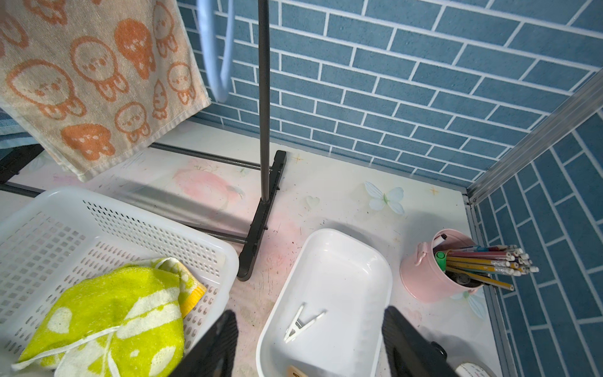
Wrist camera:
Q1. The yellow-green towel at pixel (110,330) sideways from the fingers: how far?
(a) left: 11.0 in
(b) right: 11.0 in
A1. a

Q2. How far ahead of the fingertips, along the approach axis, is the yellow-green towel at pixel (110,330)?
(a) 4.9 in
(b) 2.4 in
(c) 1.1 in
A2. a

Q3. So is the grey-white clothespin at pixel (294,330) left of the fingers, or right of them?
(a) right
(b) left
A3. b

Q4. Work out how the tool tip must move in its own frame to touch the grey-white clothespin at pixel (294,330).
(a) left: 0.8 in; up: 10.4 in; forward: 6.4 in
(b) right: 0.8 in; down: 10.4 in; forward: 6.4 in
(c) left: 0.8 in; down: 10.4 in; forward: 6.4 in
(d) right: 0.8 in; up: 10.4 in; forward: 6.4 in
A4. c

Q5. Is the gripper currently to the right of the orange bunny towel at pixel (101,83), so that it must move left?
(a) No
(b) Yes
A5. b

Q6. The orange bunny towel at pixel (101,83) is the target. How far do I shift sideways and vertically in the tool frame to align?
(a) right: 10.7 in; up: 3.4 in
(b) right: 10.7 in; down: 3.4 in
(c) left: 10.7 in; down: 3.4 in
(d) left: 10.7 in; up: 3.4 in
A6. d

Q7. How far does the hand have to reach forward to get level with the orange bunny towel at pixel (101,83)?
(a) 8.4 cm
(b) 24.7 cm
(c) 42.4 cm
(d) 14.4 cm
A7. b

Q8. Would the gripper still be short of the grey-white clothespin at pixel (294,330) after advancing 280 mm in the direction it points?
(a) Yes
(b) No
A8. b

